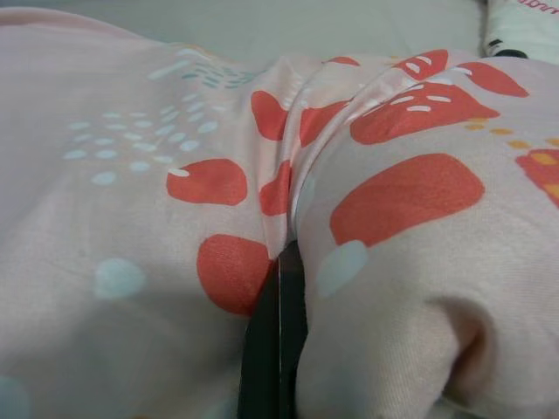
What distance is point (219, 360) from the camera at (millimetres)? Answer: Its depth is about 80 millimeters.
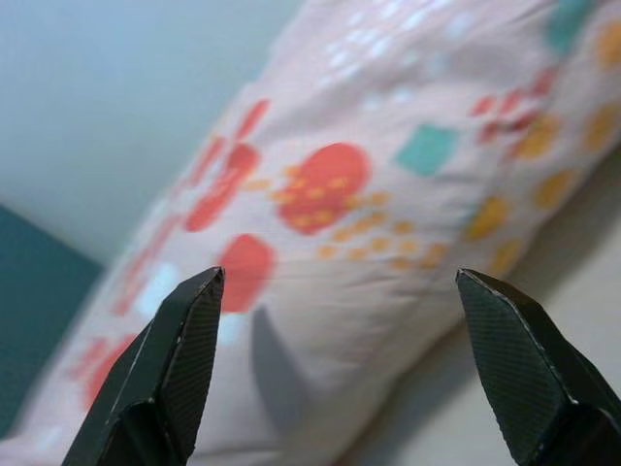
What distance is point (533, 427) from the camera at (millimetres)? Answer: Its depth is about 75 millimeters.
